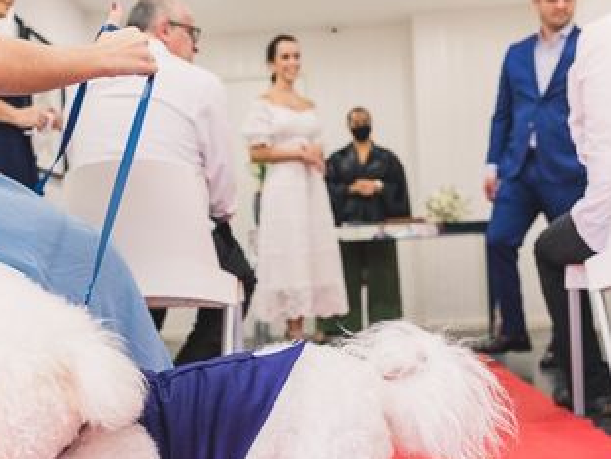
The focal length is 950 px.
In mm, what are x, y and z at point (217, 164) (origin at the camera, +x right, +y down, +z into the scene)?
(-298, -219, 3241)

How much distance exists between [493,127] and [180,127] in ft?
6.87

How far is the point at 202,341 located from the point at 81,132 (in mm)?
1260

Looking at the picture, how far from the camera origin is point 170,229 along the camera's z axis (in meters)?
2.54

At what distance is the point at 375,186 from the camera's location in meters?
7.16

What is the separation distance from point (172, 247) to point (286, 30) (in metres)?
7.09

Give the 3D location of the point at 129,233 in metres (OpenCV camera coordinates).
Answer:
(-0.47, 0.01, 2.51)

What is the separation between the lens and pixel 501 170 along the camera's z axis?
14.8ft

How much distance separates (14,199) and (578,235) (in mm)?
1877

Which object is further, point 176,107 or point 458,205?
point 458,205

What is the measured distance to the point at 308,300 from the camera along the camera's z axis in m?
4.88

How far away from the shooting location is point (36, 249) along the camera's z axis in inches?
65.0

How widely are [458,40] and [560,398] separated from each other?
19.7ft

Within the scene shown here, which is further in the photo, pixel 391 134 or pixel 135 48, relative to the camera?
pixel 391 134

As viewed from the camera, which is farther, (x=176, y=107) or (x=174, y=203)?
(x=176, y=107)

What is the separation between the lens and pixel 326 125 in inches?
362

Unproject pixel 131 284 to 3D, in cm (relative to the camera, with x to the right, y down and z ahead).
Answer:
(-34, 11, 187)

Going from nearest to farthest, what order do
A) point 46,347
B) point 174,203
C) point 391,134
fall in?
point 46,347 < point 174,203 < point 391,134

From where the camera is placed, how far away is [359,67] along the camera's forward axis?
9.26m

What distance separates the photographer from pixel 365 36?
30.5 ft

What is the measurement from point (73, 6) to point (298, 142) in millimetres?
4016

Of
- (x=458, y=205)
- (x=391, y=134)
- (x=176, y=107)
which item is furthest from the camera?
(x=391, y=134)

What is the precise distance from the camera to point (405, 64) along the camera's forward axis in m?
9.27
